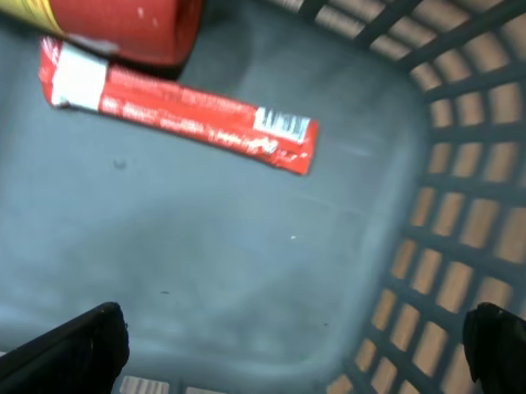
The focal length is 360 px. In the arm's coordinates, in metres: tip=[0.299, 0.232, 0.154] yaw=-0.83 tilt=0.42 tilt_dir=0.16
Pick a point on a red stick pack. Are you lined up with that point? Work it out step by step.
Red stick pack: at (86, 83)
Going straight down, the gripper lands at: (248, 225)
Gap right in the image ≈ -0.086 m
Gap up in the image ≈ 0.081 m
Image right, in the arm's axes = (cos(yaw), sin(yaw)) = (cos(-0.83), sin(-0.83)) = (0.675, -0.738)
Image up, in the arm's axes = (-sin(yaw), cos(yaw)) = (0.738, 0.675)
Move = gap right * image right + gap up * image up = -0.086 * (0.675, -0.738) + 0.081 * (0.738, 0.675) = (0.002, 0.118) m
Goal = tip + move = (0.299, 0.232) + (0.002, 0.118) = (0.301, 0.350) m
Length of the move = sqrt(0.002^2 + 0.118^2) = 0.118 m
Lined up (within 0.02 m)? 0.118 >= 0.02, so no
